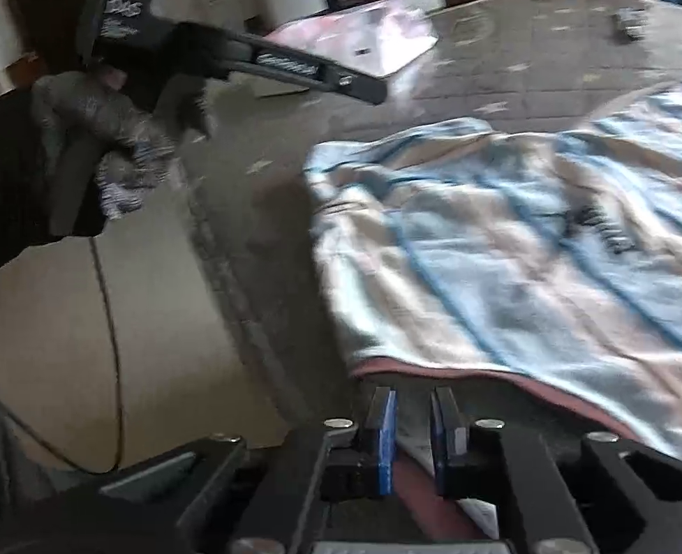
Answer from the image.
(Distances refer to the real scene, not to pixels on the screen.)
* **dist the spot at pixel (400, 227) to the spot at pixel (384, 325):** 8.1 centimeters
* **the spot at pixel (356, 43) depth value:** 51.4 centimeters
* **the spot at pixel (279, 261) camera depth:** 31.6 centimeters
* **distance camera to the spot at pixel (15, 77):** 366.0 centimeters
